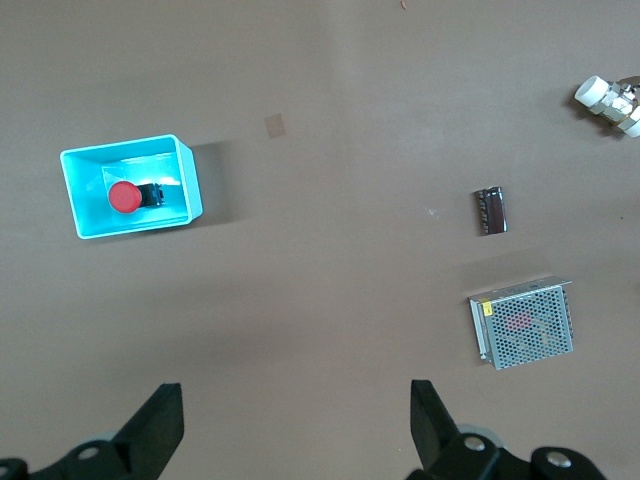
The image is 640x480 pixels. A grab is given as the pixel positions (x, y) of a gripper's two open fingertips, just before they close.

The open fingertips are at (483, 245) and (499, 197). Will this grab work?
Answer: No

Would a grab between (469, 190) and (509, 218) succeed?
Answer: Yes

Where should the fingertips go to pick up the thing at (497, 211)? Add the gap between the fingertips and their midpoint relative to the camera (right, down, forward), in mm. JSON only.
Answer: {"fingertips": [[484, 180], [494, 240]], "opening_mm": 86, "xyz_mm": [230, -47, 535]}

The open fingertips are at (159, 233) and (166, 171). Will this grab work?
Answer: No

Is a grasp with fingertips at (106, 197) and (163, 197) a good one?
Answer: Yes

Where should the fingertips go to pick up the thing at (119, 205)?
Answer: [[133, 173], [137, 219]]

